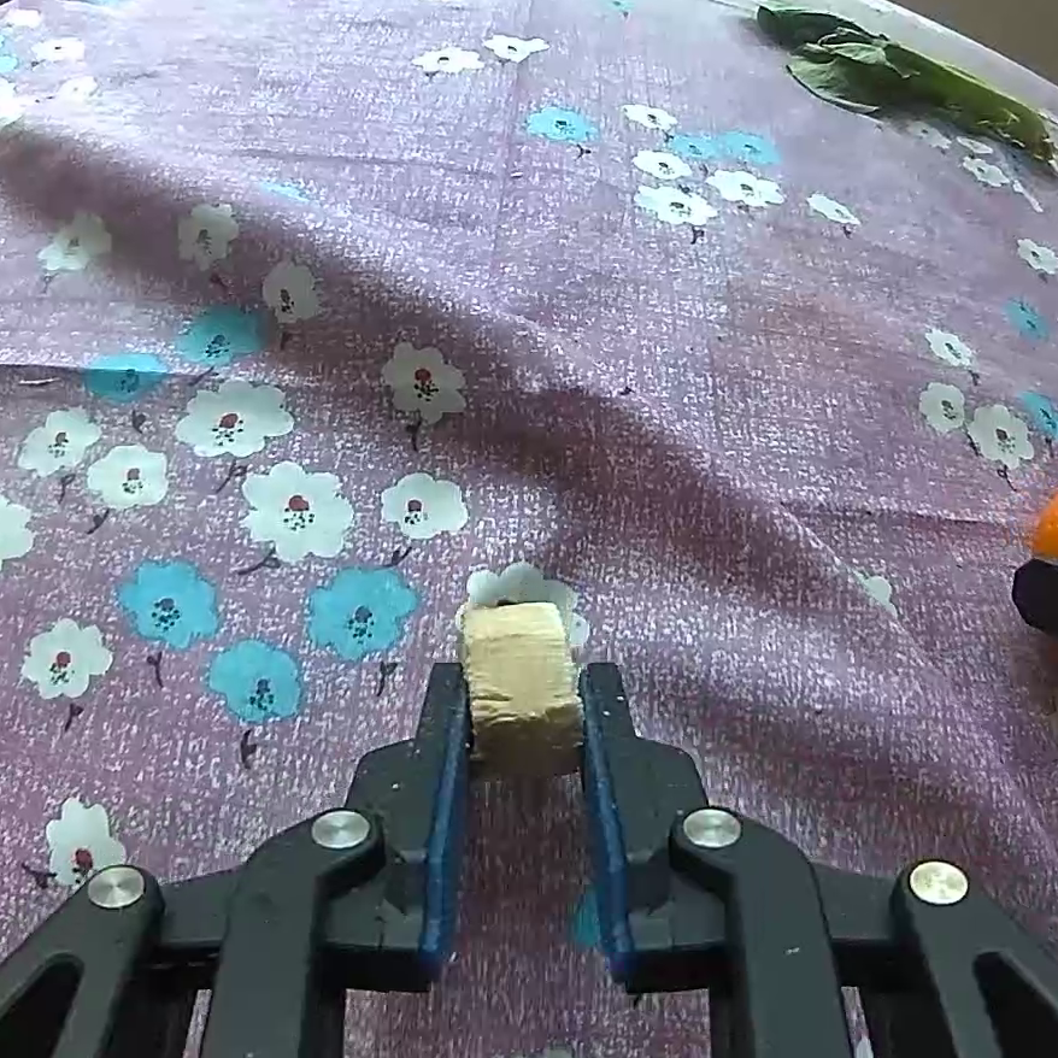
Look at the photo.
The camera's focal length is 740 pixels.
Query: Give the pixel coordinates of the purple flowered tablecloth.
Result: (529, 259)
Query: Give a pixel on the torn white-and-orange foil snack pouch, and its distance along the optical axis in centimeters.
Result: Torn white-and-orange foil snack pouch not visible.
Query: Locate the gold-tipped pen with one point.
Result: Gold-tipped pen not visible.
